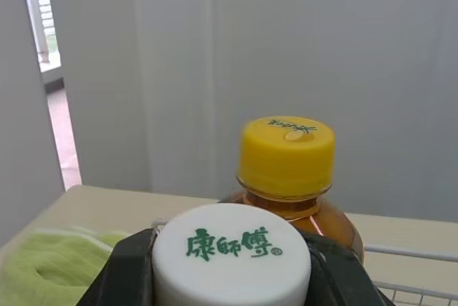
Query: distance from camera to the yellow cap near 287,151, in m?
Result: 0.096
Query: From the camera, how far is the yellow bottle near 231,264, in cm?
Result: 7.8
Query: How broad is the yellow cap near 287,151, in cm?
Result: 2.2
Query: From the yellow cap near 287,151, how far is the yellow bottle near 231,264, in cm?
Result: 3.3
